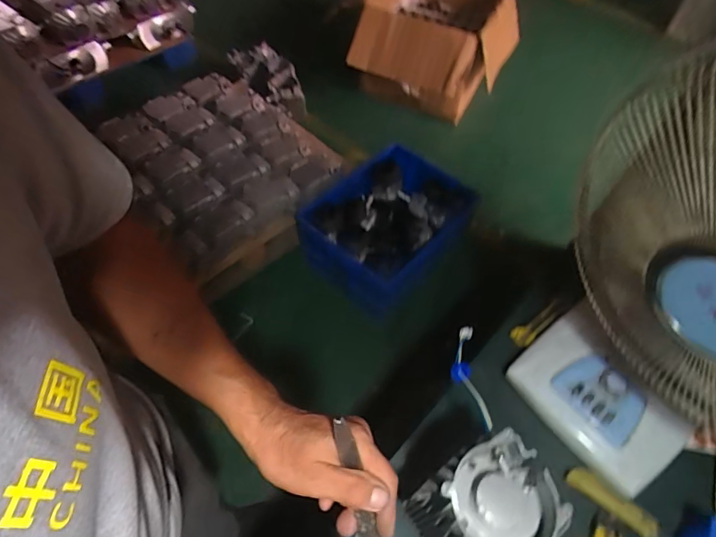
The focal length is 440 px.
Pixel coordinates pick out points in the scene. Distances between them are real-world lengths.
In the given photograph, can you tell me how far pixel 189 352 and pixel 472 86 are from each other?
6.865ft

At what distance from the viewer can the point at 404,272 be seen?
1.479 meters

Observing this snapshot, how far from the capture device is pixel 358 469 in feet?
1.136

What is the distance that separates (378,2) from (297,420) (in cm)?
240.5

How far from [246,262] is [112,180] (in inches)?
50.00

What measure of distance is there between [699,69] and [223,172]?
151.4 cm

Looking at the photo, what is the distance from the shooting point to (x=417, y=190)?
1.654 metres

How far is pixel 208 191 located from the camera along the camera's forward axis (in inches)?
63.43

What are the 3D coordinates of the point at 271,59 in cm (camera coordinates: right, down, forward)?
(-43.8, -105.9, 222.9)

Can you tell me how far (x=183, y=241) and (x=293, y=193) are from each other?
41.4cm

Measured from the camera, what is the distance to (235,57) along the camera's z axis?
2.201 meters

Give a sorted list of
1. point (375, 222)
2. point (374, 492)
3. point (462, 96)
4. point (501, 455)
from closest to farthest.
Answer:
point (374, 492) < point (501, 455) < point (375, 222) < point (462, 96)

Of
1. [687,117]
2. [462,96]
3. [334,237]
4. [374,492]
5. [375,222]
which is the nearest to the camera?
[374,492]

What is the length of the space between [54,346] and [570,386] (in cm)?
68.2

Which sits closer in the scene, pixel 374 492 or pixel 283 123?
pixel 374 492

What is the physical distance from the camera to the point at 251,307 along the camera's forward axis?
1.581m

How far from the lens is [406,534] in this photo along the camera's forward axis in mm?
600

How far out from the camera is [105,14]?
6.642ft

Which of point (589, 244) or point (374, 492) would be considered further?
point (589, 244)

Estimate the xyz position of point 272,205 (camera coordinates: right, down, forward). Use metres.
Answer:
(-0.305, -0.224, 1.571)

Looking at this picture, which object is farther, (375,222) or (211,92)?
(211,92)

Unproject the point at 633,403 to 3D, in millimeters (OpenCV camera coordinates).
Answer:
(413, 203, 660)

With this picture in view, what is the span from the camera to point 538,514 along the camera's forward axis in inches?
18.60
